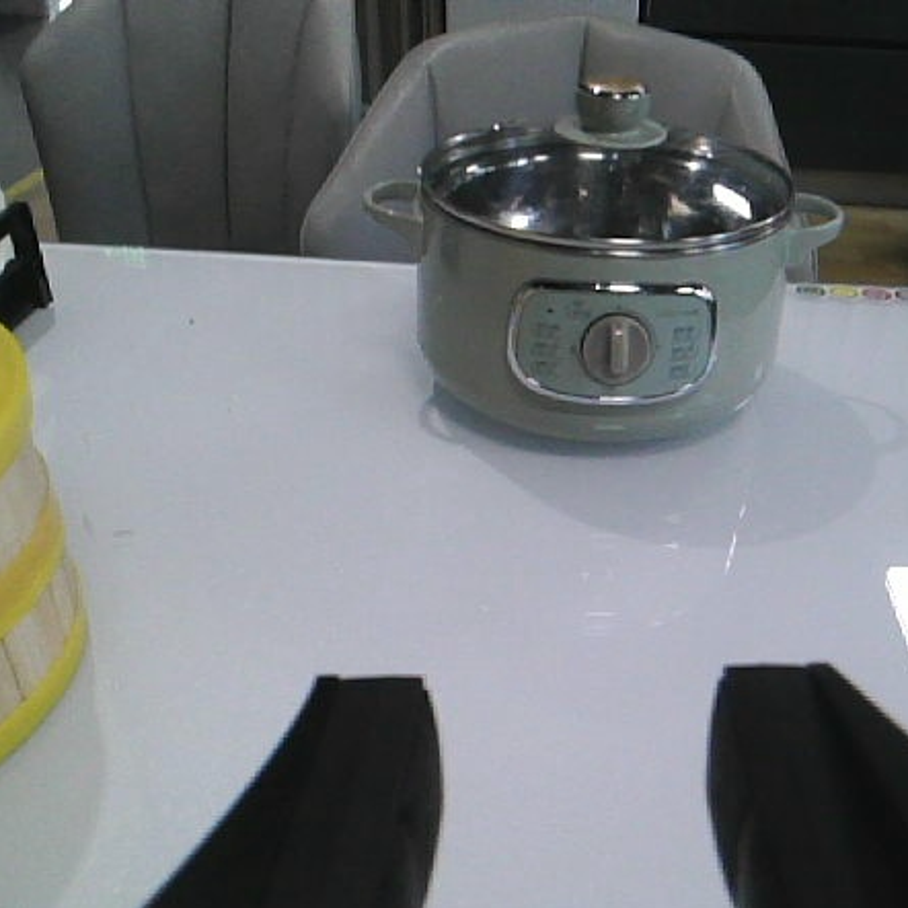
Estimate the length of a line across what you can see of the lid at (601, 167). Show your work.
Real size ≈ 23.2 cm
Edge pixels: (422, 167), (781, 167)
Size in pixels = 781 − 422 = 359 px
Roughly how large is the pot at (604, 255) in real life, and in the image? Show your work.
Real size ≈ 25.3 cm
Edge pixels: (419, 169), (770, 366)
Size in pixels = √((770 − 419)² + (366 − 169)²) = 403 px
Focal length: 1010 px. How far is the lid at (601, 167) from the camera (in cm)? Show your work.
Depth = focal length × real size / size in pixels = 1010 × 23.2 / 359 = 65.3 cm
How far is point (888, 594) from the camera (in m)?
0.54
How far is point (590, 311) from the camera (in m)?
0.56
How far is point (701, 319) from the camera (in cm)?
57.6
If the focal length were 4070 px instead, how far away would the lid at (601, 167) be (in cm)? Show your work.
Depth = focal length × real size / size in pixels = 4070 × 23.2 / 359 = 263.0 cm
